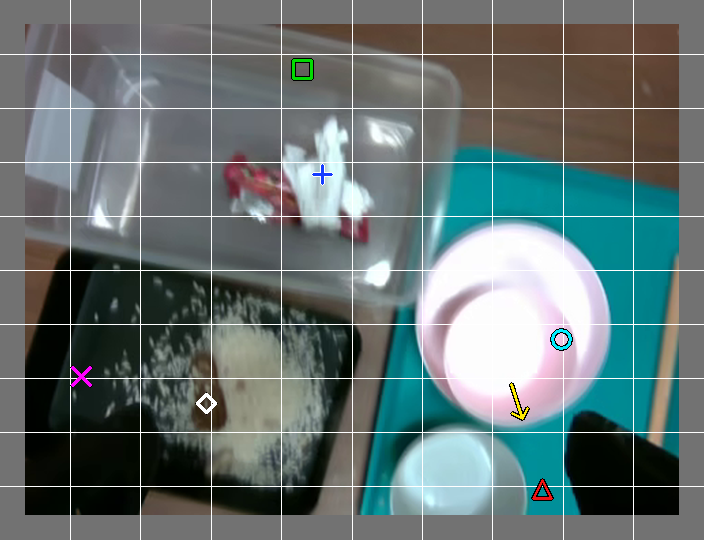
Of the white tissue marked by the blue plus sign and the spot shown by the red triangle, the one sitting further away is the spot shown by the red triangle.
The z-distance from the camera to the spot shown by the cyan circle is 38 centimetres.
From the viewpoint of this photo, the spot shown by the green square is 37 centimetres away.
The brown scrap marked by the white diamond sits 40 centimetres from the camera.
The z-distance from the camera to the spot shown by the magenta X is 41 centimetres.
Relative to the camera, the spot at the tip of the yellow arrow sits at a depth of 38 centimetres.
